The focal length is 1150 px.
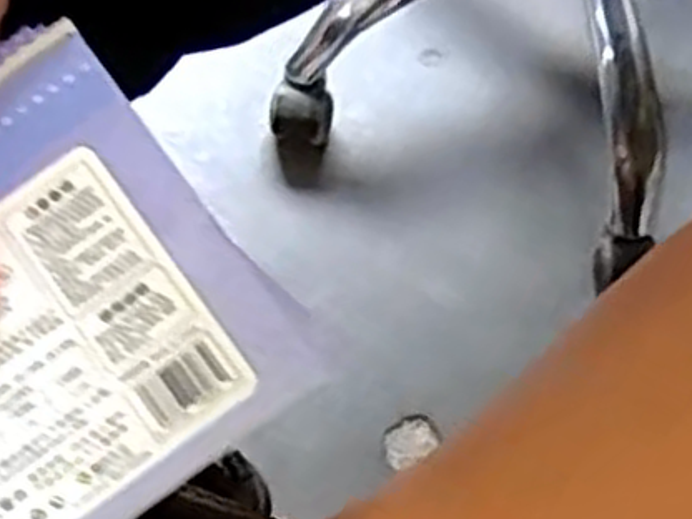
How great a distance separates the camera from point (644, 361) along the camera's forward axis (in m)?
0.33

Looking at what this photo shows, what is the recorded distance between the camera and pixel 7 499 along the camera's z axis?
0.33m

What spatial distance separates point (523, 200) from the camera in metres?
0.97

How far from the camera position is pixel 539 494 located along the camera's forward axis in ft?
1.09

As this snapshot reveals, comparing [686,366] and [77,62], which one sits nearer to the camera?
[686,366]

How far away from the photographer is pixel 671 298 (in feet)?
1.09

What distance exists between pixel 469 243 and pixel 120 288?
634 millimetres

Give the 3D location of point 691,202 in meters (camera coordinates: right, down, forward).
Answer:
(0.305, -0.050, 1.042)

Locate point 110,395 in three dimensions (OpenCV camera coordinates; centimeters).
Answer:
(-7.0, 4.0, 33.8)

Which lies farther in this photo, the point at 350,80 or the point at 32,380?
the point at 350,80

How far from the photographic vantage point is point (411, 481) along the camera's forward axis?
1.218 ft

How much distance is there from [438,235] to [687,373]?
25.59 inches

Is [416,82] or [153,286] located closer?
[153,286]

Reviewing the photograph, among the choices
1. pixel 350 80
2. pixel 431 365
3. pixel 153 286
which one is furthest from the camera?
pixel 350 80

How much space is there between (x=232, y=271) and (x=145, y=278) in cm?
2.6

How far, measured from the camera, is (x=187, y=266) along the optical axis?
0.35m

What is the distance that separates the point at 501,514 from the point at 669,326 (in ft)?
0.24

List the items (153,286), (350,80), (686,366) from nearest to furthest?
(686,366), (153,286), (350,80)

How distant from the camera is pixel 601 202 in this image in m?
0.94

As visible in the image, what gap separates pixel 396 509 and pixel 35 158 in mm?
159

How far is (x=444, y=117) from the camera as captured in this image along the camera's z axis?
3.316 feet

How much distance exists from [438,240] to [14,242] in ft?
2.09

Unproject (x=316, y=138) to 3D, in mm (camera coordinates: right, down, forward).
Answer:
(-25, -101, 980)
